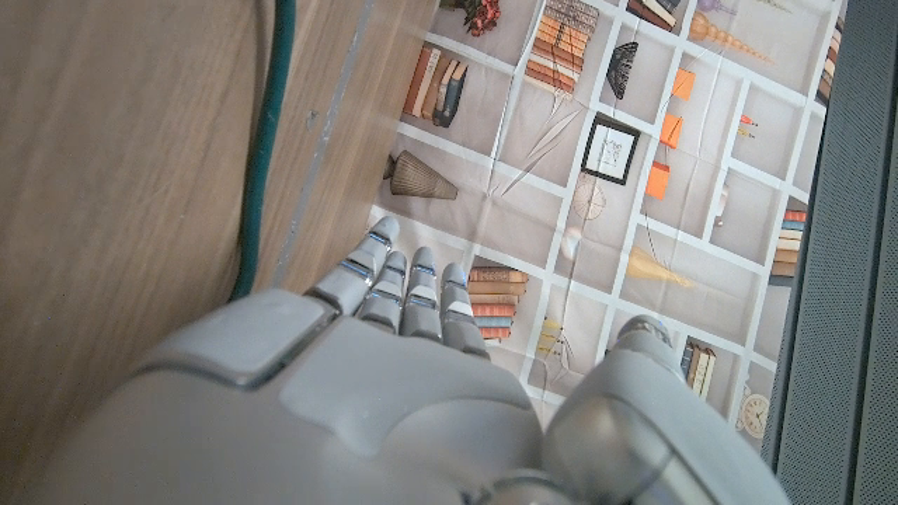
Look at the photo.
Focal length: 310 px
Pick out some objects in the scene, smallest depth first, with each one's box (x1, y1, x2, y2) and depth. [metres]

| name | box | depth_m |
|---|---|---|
| green cable | [230, 0, 296, 302] | 0.197 |
| bookshelf print backdrop | [370, 0, 845, 426] | 0.638 |

